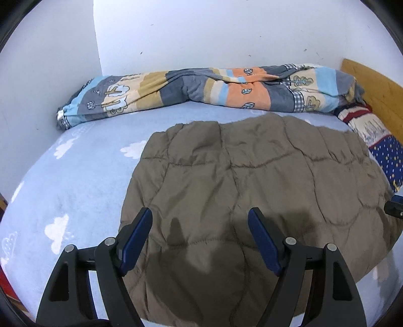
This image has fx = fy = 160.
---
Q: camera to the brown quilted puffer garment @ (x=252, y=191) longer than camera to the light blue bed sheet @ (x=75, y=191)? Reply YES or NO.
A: NO
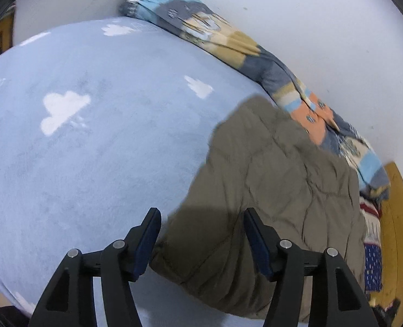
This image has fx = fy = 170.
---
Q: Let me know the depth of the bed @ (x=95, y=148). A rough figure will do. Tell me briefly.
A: 18 cm, roughly.
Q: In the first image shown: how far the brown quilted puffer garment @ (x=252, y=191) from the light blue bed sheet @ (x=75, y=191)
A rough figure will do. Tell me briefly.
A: 38 cm or so.
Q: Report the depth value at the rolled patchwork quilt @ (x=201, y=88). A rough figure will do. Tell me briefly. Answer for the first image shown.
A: 54 cm or so.
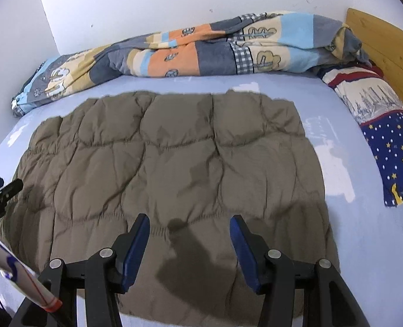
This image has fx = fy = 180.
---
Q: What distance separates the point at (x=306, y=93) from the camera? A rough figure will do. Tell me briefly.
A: 45 cm from the camera.
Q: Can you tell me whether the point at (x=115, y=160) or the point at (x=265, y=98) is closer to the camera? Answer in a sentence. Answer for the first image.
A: The point at (x=115, y=160) sits closer.
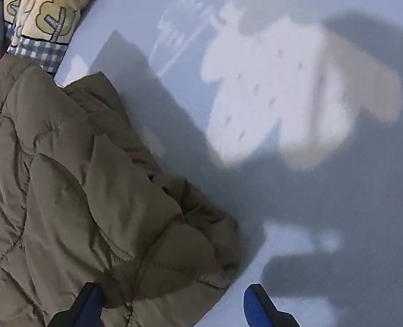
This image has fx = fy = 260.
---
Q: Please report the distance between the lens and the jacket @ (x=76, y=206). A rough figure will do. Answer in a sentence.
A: The depth is 12 cm.
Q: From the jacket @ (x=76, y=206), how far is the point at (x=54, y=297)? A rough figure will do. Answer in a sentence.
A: It's about 6 cm.
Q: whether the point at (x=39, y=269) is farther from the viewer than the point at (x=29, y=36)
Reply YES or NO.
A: NO
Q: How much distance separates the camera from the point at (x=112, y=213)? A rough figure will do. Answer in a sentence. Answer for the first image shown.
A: It's about 24 cm away.
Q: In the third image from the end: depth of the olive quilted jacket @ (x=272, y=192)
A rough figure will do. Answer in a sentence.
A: That's 16 cm.
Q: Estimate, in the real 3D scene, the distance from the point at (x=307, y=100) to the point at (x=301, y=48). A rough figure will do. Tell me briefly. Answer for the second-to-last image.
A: ~20 cm
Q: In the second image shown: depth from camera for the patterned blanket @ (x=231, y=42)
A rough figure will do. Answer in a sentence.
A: Its depth is about 49 cm.
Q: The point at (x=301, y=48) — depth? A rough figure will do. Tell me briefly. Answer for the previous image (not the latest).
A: Close to 43 cm.
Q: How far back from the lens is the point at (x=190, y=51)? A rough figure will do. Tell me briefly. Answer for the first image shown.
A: Somewhere near 78 cm.
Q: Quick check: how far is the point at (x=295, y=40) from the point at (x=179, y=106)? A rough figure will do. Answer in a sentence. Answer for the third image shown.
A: That's roughly 52 cm.
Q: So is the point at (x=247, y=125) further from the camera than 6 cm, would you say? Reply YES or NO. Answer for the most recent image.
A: YES
